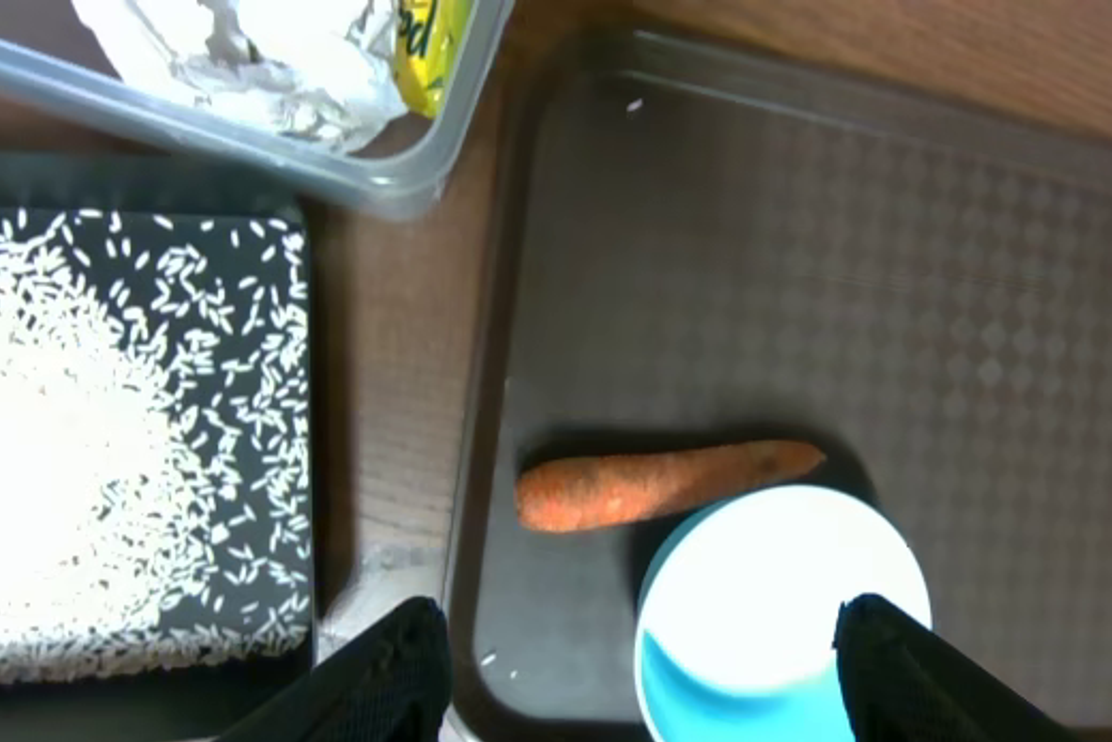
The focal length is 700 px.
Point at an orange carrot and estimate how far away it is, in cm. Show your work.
Location: (582, 492)
Opposite edges: (666, 455), (673, 512)
Span in the image = sqrt((673 - 666)**2 + (512 - 455)**2) = 57 px
Actual span ~ 2.3 cm
Depth = focal length * actual span / span in the image = 700 * 2.3 / 57 = 28.2 cm
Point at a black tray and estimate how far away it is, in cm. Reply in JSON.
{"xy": [815, 255], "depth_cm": 31.2}
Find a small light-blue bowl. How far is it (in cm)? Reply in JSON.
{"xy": [777, 554], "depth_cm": 30.8}
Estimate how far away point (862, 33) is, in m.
0.319
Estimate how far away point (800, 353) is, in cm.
31.1
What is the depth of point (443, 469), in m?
0.278
